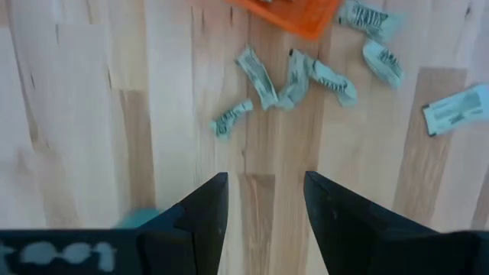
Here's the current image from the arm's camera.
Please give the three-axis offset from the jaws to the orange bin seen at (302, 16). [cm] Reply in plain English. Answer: 4.0 centimeters to the right, 8.4 centimeters up and 14.7 centimeters forward from the fingertips.
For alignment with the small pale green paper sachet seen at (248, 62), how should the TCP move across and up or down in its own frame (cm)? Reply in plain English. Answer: 0.8 centimeters to the left and 4.5 centimeters up, roughly.
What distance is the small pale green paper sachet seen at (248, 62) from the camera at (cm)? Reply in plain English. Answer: It's roughly 23.0 centimeters from the lens.
